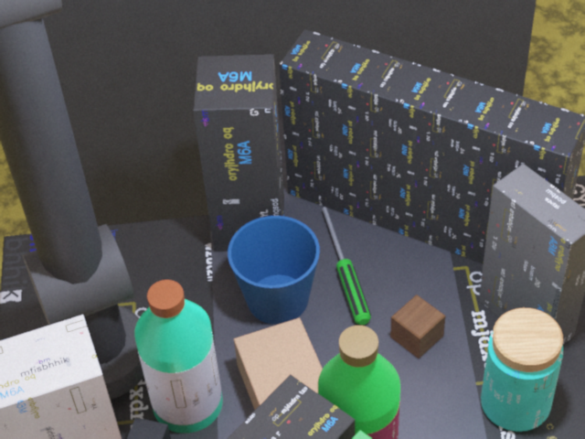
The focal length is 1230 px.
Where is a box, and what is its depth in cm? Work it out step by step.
Location: (239, 142)
Edges: (200, 154), (280, 149)
Span in the image = √((280 − 200)² + (154 − 149)²) = 80 px
True span ≈ 7.5 cm
Distance = focal length × true span ÷ span in the image = 1230 × 7.5 ÷ 80 = 115.3 cm
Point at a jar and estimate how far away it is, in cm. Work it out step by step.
Location: (522, 369)
Edges: (485, 362), (557, 376)
Span in the image = √((557 − 485)² + (376 − 362)²) = 73 px
True span ≈ 6.2 cm
Distance = focal length × true span ÷ span in the image = 1230 × 6.2 ÷ 73 = 104.5 cm
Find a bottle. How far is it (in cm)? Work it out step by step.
Location: (363, 384)
Edges: (317, 382), (399, 382)
Span in the image = 399 − 317 = 82 px
True span ≈ 6.6 cm
Distance = focal length × true span ÷ span in the image = 1230 × 6.6 ÷ 82 = 99.0 cm
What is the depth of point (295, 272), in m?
1.224
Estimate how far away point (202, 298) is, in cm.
122.6
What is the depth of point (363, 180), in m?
1.232
